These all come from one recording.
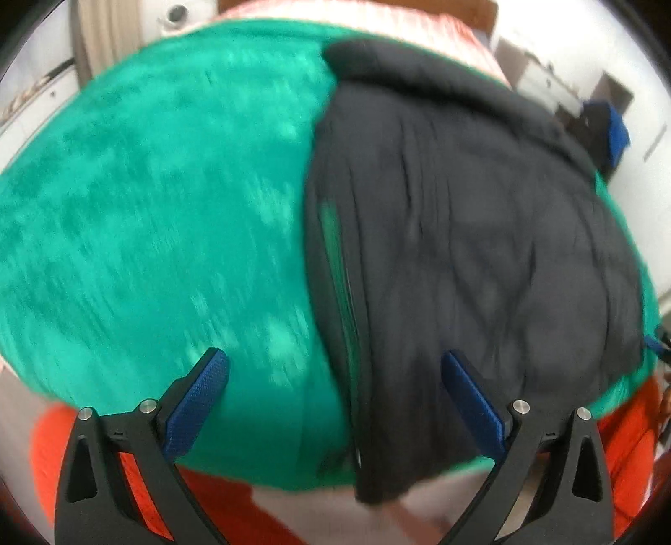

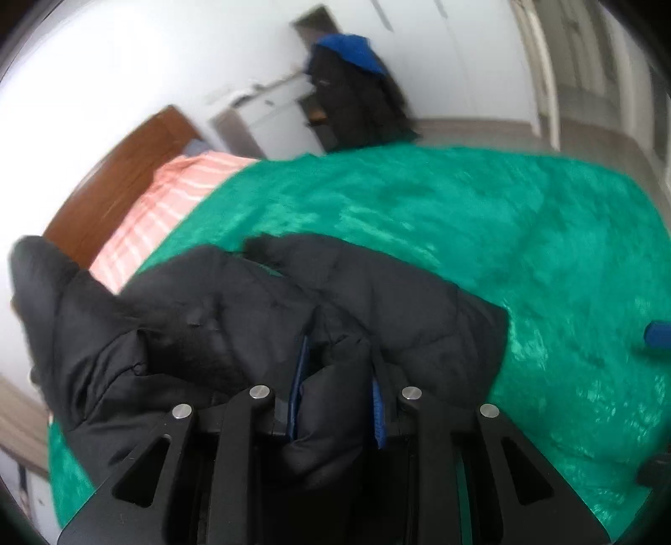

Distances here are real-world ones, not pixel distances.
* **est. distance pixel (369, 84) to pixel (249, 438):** 75 inches
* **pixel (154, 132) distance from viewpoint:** 45 inches
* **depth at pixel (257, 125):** 58 inches
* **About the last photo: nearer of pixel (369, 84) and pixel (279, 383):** Pixel (279, 383)
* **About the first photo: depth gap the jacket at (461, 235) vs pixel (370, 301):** 1 inch
